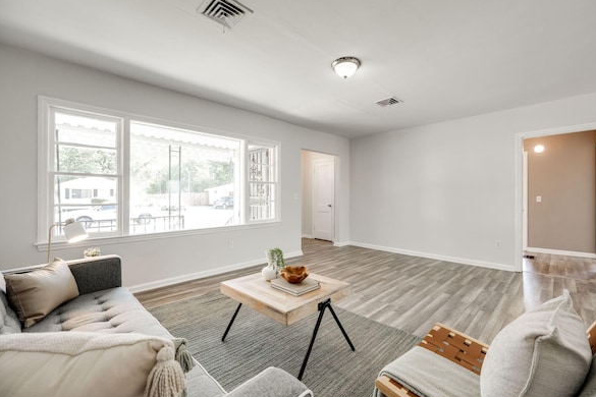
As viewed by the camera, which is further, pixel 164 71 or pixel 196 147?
pixel 196 147

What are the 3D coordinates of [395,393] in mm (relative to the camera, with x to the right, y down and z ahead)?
(388, 769, 1051)

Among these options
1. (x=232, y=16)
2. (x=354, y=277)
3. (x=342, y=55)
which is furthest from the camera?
(x=354, y=277)

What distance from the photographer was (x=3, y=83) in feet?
8.45

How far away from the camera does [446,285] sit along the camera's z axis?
138 inches

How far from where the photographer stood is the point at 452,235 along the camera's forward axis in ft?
15.7

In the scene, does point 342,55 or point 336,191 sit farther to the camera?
point 336,191

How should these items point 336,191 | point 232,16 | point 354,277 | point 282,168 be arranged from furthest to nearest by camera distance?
point 336,191, point 282,168, point 354,277, point 232,16

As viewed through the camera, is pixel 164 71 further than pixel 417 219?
No

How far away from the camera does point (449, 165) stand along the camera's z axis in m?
4.80

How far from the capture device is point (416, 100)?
12.5 feet

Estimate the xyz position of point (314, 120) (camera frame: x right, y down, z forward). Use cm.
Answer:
(31, -145, 492)

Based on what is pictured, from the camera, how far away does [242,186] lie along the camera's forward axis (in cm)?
450

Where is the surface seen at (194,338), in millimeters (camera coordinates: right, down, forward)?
(-859, 1162, 2267)

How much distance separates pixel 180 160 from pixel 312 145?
2628mm

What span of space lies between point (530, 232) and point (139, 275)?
283 inches

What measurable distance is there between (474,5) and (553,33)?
93 cm

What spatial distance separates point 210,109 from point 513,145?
4.74 m

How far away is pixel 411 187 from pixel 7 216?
18.8 feet

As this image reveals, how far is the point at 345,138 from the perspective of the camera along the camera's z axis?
6.36m

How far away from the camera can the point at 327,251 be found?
18.6 feet

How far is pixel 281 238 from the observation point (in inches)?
197

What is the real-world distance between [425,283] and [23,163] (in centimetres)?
474
